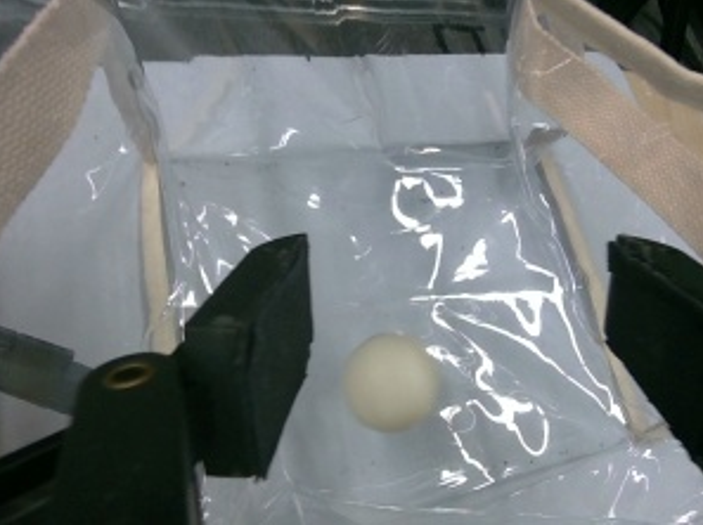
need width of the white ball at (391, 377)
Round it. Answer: Approximately 5 centimeters.
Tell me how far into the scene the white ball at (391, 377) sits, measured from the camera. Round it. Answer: Approximately 27 centimeters.
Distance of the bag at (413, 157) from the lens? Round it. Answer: Approximately 32 centimeters.
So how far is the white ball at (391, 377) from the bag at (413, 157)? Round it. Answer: Approximately 14 centimeters.
